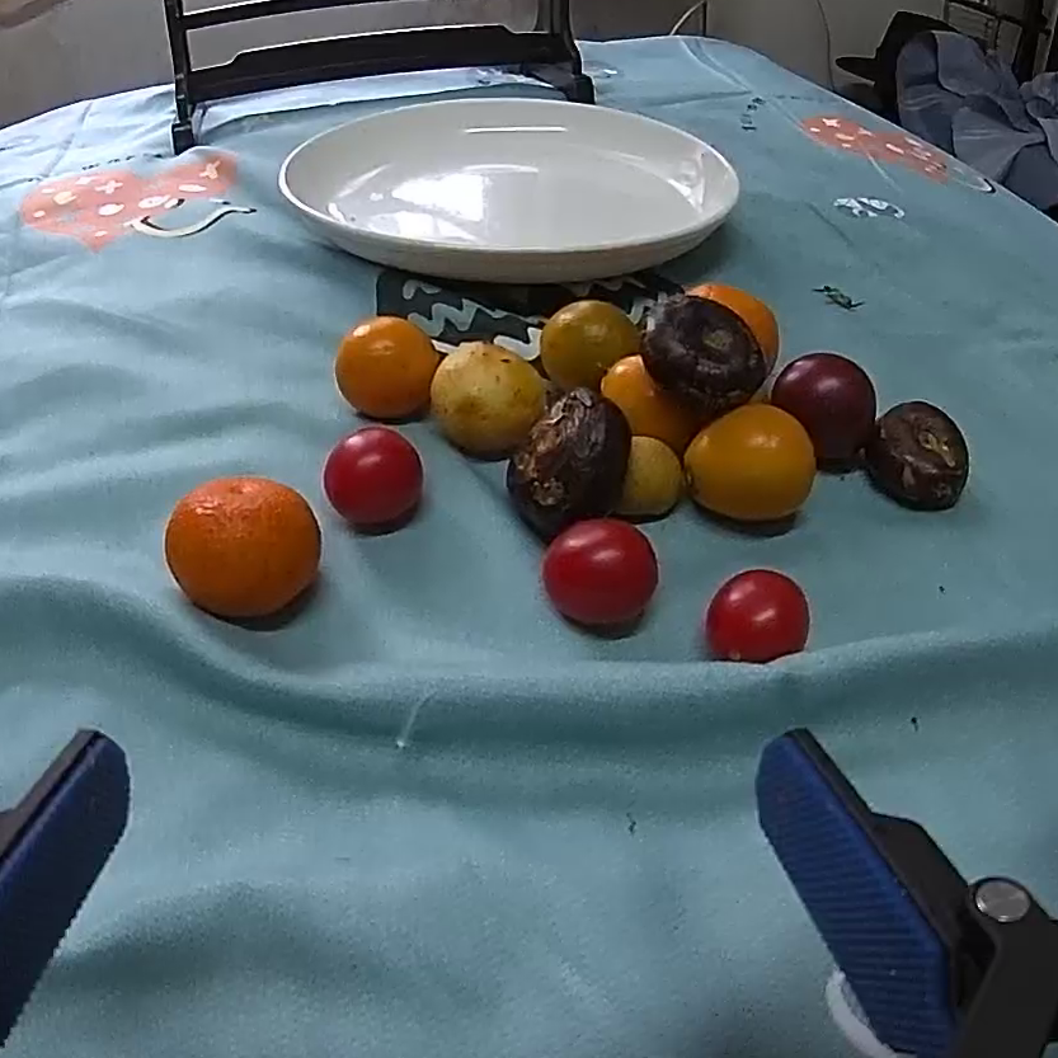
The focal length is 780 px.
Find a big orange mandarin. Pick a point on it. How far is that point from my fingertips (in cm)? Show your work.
Where the fingertips would meet: pixel (438, 715), depth ≈ 13.1 cm
Big orange mandarin: pixel (245, 535), depth ≈ 20.6 cm
Forward = object depth - fingertip depth = 20.6 - 13.1 = 7.5 cm
Right of the fingertips ≈ -5.2 cm
Down from the fingertips ≈ -2.8 cm
Distance = sqrt(forward^2 + right^2 + down^2) = sqrt(7.5^2 + (-5.2)^2 + (-2.8)^2) = 9.5 cm
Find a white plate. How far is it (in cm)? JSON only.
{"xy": [478, 184], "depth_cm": 44.4}
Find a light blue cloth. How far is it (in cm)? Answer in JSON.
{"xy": [428, 1021], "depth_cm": 12.8}
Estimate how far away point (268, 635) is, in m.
0.217
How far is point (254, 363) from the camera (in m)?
0.319
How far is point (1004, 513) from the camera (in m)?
0.235
